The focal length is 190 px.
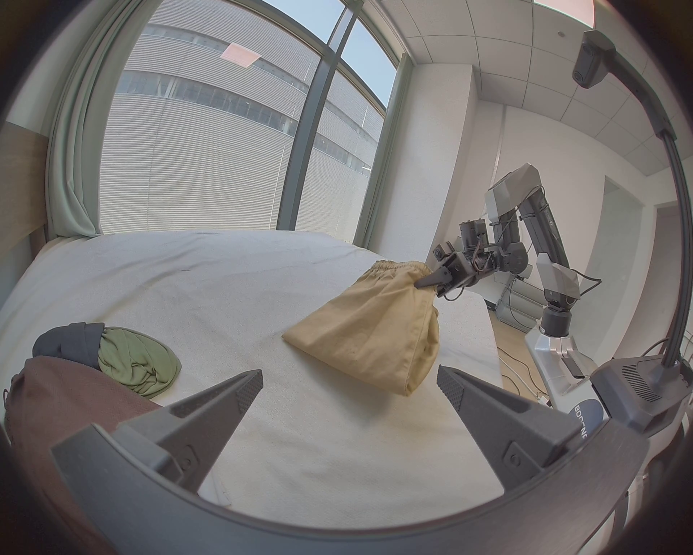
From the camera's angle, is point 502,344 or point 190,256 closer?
point 190,256

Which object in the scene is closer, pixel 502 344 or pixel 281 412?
pixel 281 412

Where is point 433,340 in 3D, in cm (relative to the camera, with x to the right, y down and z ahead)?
(12.3, 8.9, 24.2)

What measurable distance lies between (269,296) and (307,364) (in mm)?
233

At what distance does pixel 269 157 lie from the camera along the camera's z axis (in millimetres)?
1204

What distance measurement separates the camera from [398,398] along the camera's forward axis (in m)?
0.272

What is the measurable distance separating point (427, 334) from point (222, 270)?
0.580 meters

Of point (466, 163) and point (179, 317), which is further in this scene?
point (466, 163)

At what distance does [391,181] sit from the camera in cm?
198.5

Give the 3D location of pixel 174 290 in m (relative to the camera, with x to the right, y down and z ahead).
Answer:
(-0.410, 0.030, 0.348)

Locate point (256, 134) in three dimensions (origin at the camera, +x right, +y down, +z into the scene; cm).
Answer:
(-63.5, -101.3, 103.7)

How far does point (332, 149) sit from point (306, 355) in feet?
5.918

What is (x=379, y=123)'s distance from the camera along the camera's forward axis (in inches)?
73.62

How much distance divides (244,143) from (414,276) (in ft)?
4.621

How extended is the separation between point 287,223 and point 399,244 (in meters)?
1.262

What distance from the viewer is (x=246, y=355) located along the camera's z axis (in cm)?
27.4

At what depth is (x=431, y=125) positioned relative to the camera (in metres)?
1.618

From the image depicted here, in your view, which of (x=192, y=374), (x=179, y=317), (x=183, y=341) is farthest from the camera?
(x=179, y=317)

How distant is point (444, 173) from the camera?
170.9 centimetres

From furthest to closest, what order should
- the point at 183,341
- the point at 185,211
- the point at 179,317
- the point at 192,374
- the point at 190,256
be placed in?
1. the point at 185,211
2. the point at 190,256
3. the point at 179,317
4. the point at 183,341
5. the point at 192,374

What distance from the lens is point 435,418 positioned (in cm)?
24.0

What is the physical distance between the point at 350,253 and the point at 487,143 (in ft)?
8.566

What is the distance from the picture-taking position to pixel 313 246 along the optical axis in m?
1.120
